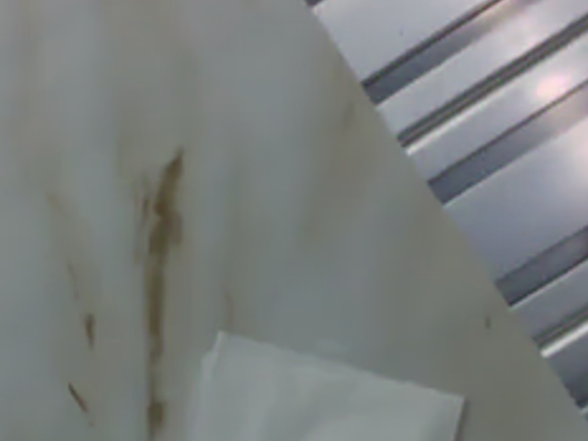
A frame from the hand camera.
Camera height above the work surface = 378 mm
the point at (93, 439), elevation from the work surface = 0 mm
